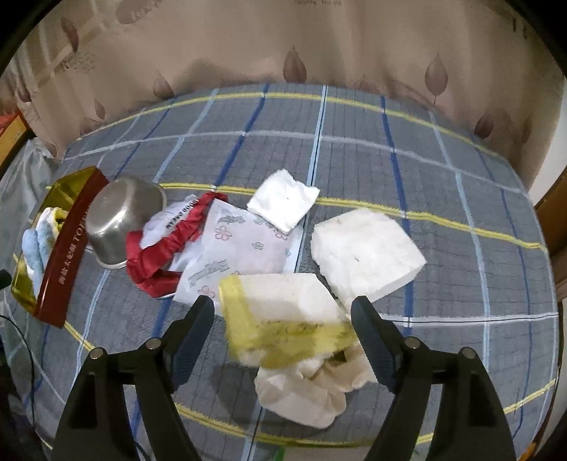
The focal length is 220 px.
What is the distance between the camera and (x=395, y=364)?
2.43 inches

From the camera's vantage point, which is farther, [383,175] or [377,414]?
[383,175]

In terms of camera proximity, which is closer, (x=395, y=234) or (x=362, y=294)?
(x=362, y=294)

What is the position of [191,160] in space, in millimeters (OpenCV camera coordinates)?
(-124, -110, 265)

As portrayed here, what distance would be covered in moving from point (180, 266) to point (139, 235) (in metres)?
0.061

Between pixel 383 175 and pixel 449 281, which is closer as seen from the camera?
pixel 449 281

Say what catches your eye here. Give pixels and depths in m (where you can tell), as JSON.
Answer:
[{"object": "steel bowl", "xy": [120, 220], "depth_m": 0.180}, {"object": "leaf-print curtain", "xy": [283, 46]}, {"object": "red cloth", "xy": [166, 248], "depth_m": 0.163}, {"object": "yellow-edged cloth", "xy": [283, 319]}, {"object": "white foam block", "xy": [365, 253], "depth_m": 0.151}]

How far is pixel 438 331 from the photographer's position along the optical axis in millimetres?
141

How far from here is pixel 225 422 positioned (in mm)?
121

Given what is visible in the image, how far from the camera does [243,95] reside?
32.8 cm

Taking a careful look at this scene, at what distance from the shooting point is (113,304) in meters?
0.171

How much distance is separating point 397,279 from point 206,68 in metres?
0.458

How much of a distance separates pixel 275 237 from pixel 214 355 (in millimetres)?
110

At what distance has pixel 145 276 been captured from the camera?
146 mm

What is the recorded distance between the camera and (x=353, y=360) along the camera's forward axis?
0.114m

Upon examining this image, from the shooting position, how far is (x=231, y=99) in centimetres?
32.8

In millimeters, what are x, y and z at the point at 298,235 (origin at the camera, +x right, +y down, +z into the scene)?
(15, -5, 193)

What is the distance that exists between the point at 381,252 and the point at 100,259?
0.980 feet
